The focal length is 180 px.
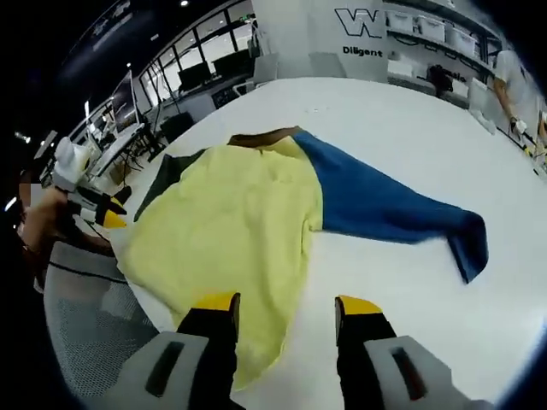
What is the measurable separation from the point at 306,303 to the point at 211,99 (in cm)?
224.7

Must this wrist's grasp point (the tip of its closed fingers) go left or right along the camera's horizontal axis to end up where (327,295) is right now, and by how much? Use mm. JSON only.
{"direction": "right", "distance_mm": 35}

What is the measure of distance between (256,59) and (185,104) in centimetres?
109.6

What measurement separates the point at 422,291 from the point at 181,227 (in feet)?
1.112

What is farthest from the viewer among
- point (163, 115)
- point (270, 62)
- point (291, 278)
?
point (163, 115)

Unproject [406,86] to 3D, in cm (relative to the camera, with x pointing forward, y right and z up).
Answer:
(122.7, 134.9, 136.2)

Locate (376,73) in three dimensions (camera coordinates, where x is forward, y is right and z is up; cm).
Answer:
(160.2, 125.7, 183.8)

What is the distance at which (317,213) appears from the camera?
8.60 inches

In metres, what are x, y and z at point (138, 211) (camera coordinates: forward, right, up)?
(0.329, -0.337, 0.003)

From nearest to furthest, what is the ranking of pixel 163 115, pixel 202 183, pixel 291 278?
pixel 291 278
pixel 202 183
pixel 163 115

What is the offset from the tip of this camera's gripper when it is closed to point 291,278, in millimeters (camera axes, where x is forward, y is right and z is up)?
(51, -1, -14)

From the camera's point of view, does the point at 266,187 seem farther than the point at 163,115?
No

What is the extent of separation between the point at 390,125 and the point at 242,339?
0.498 m

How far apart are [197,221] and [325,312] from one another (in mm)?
219

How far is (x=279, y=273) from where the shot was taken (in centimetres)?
18.4

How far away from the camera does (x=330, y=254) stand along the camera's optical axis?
7.44 inches

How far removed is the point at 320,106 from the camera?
468mm

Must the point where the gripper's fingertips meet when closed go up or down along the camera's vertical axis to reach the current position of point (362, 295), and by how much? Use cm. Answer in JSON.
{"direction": "down", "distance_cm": 2.8}

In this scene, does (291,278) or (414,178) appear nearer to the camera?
(291,278)

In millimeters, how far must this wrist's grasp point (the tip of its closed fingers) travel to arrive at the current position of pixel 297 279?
51

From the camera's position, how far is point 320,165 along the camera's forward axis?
274 mm

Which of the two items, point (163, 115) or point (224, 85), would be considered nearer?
point (224, 85)

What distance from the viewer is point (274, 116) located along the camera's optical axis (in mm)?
466

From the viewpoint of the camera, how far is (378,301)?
145 millimetres

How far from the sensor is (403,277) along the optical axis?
0.151 m

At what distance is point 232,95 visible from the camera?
73.28 inches

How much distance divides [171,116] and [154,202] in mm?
2735
